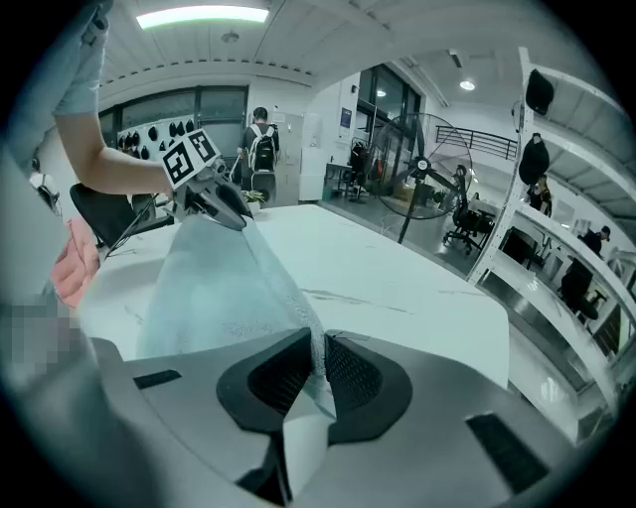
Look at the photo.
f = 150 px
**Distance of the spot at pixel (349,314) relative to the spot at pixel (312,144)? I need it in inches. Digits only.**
124.3

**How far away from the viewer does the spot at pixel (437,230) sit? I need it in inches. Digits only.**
84.4

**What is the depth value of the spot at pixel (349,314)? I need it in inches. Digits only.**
6.8

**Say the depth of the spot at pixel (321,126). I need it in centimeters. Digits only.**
241.3

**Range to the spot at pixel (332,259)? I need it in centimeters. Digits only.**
27.3

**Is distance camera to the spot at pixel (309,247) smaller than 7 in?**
no

